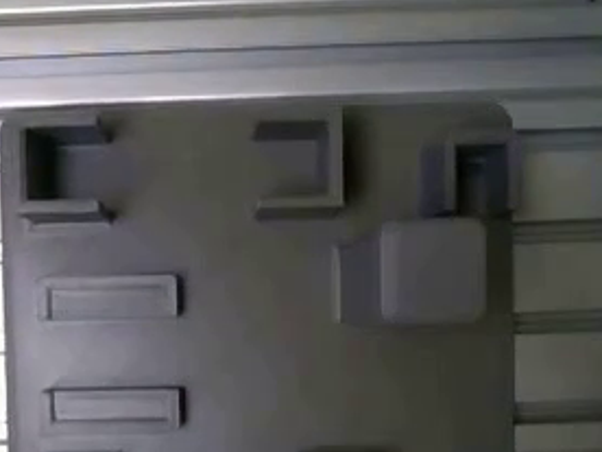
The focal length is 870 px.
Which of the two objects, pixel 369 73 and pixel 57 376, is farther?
pixel 369 73

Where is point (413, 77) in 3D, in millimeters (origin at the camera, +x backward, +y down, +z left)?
(-388, -62, -47)

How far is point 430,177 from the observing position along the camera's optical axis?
0.360 meters

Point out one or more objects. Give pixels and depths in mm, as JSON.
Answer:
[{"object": "grey holder tray", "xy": [251, 169], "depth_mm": 371}]

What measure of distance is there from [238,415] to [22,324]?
99 mm

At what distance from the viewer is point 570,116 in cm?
39.3

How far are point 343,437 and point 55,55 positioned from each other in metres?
0.205

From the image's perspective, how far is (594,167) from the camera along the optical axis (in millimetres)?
392

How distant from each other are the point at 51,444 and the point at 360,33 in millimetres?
219

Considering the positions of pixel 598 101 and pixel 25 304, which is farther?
pixel 598 101

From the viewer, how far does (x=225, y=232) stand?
0.367m

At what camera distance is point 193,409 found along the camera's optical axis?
358 millimetres

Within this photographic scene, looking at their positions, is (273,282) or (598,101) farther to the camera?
(598,101)

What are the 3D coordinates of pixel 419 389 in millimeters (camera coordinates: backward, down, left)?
(-370, 70, -50)

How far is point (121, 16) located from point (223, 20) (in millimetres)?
44

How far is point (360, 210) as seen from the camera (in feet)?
1.228

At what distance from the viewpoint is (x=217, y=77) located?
380 millimetres

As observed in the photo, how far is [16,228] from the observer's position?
0.357m
